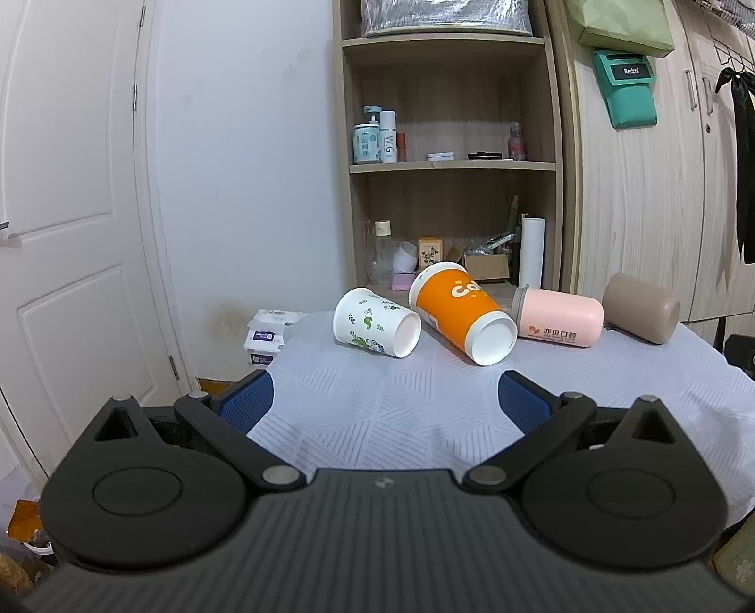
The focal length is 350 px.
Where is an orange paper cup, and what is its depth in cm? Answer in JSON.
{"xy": [460, 312], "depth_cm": 37.3}
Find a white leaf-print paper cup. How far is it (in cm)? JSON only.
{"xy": [375, 322], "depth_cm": 37.6}
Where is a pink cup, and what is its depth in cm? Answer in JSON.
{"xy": [559, 318], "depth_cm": 37.3}
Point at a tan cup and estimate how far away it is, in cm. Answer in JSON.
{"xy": [642, 308], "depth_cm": 36.3}
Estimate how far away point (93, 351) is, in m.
0.830
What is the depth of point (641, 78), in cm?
47.9
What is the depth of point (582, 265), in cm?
67.2
